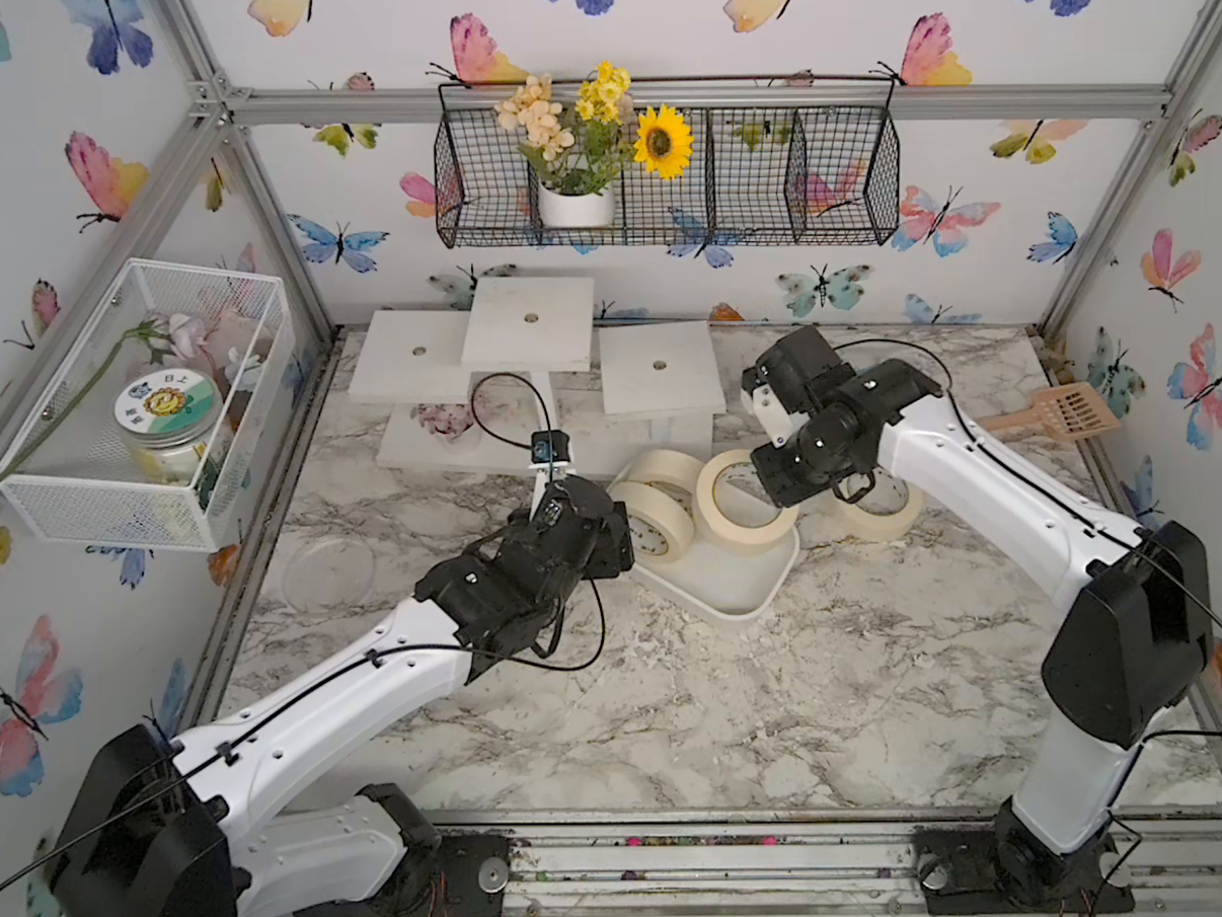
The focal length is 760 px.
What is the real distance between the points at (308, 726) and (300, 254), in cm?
86.0
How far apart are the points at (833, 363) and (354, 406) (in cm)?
75.6
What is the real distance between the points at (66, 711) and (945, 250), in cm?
121.7
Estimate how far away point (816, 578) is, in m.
0.959
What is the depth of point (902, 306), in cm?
124.2
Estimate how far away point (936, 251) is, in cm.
116.3
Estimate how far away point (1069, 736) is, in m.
0.557
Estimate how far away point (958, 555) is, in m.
0.977
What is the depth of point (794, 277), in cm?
121.0
